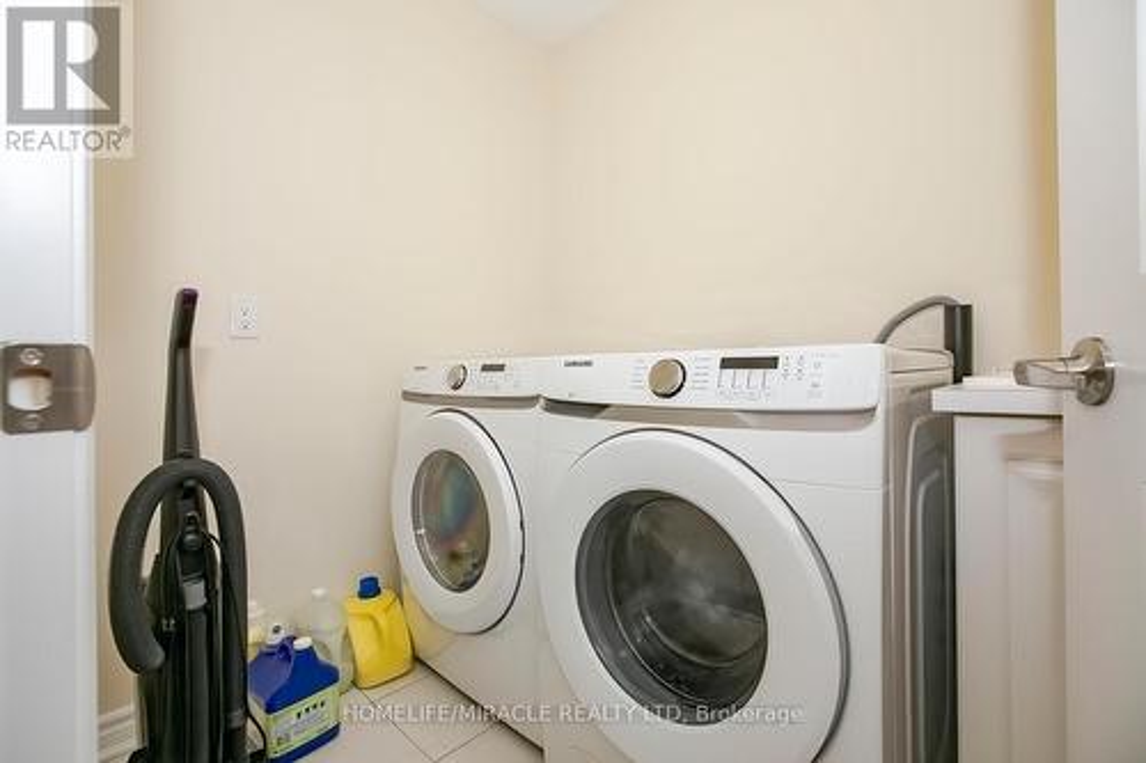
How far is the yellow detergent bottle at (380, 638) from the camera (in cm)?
138.1
